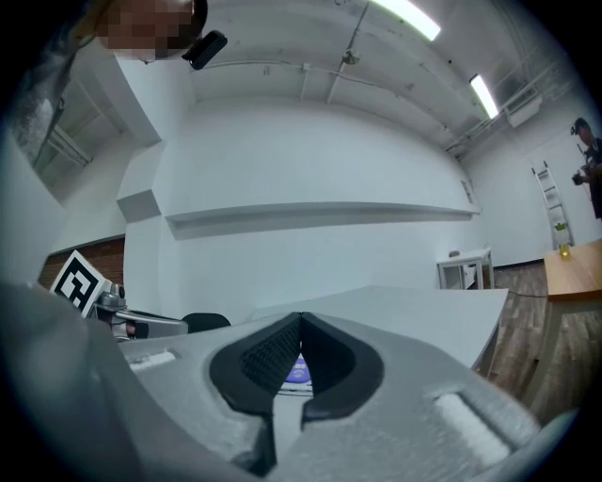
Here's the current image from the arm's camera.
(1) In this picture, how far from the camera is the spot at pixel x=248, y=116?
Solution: 43.7 in
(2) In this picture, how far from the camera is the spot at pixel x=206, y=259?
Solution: 36.3 in
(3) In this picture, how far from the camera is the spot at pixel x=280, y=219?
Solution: 43.3 in
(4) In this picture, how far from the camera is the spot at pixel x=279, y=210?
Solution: 42.1 in
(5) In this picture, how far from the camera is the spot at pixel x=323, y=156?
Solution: 45.5 in
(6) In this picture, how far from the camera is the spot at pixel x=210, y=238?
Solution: 37.6 in
